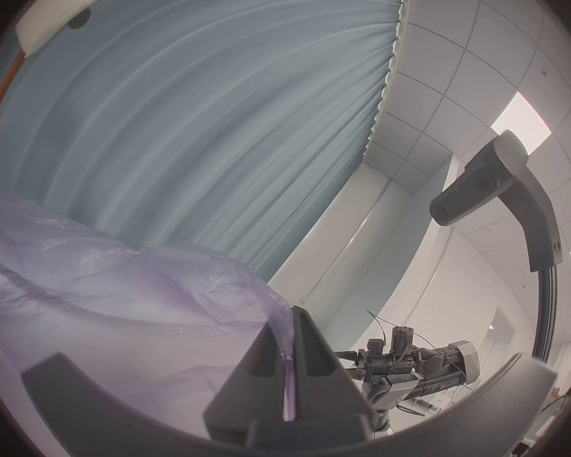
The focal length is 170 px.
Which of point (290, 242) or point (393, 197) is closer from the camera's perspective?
point (290, 242)

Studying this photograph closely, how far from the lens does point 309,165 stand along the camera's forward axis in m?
1.15

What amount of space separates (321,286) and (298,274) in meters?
0.37

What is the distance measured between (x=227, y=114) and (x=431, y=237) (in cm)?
168.4

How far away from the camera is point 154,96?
0.28 m

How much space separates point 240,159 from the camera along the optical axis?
2.274 ft

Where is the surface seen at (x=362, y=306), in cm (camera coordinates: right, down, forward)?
(81.1, 82.7, 158.9)

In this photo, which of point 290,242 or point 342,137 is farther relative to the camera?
point 290,242

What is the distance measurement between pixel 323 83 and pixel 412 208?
6.749 feet

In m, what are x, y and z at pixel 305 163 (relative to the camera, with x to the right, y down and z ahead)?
(0.138, -0.439, 1.088)

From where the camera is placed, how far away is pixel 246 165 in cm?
72.1

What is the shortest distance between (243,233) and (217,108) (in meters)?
0.73

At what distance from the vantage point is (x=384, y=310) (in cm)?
113.7

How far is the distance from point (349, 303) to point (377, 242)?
95.5cm

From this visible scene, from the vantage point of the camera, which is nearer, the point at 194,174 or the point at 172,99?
the point at 172,99

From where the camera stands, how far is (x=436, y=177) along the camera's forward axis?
1546 mm

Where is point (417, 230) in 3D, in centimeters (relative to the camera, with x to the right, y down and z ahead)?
(132.1, 2.7, 141.5)

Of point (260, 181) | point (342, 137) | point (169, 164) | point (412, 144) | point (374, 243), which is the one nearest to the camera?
point (169, 164)

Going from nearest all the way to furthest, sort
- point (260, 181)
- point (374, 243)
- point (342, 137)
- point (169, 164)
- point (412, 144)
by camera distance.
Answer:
point (169, 164), point (260, 181), point (342, 137), point (412, 144), point (374, 243)

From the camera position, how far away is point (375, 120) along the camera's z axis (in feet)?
5.72

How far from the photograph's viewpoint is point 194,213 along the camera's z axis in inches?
26.21

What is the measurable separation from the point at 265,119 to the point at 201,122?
0.821 ft

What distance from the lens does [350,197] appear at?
2439mm
